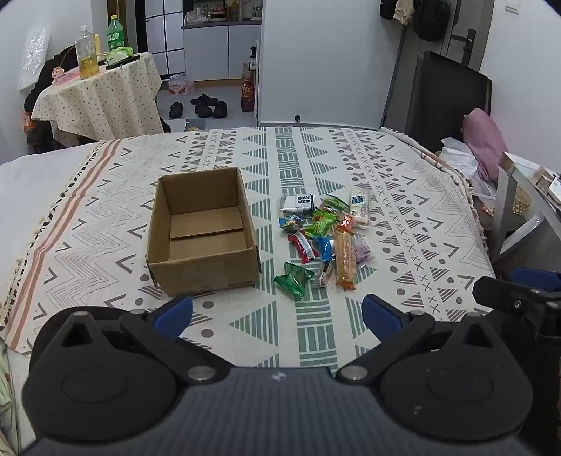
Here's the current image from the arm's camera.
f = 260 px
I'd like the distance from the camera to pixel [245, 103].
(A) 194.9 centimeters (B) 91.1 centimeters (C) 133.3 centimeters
A
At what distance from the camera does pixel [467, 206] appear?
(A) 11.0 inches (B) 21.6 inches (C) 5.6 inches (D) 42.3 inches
B
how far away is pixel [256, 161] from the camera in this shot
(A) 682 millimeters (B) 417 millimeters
A
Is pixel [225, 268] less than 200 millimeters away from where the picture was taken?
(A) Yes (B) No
B
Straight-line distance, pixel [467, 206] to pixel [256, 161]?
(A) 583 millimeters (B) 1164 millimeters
A
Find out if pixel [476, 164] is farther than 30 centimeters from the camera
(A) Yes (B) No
A
